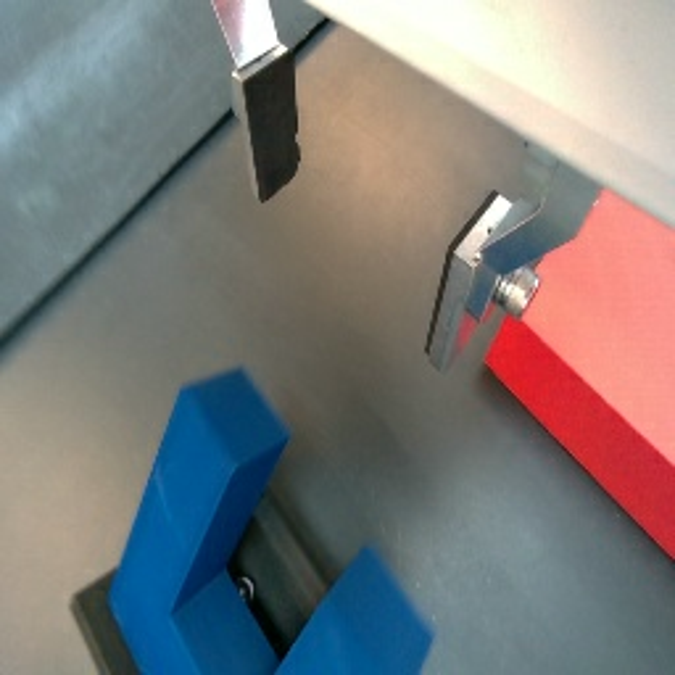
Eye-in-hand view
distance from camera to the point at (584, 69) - 6.0 cm
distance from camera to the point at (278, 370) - 23.9 cm
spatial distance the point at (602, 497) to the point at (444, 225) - 14.1 cm
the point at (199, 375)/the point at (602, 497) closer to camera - the point at (602, 497)
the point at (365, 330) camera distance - 24.2 cm
